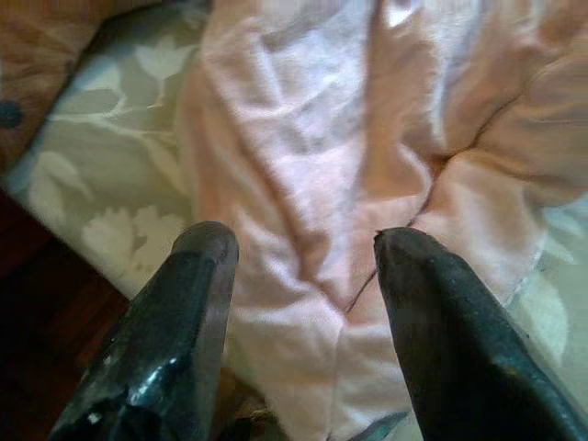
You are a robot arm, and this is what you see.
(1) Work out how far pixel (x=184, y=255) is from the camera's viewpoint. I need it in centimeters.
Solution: 7.5cm
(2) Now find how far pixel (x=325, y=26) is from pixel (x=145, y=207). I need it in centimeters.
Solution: 11.4cm
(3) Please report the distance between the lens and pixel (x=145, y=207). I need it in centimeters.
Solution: 17.5cm
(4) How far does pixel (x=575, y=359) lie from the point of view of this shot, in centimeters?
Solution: 13.9cm
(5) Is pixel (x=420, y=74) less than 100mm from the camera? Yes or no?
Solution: no
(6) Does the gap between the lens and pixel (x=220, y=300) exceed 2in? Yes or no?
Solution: yes
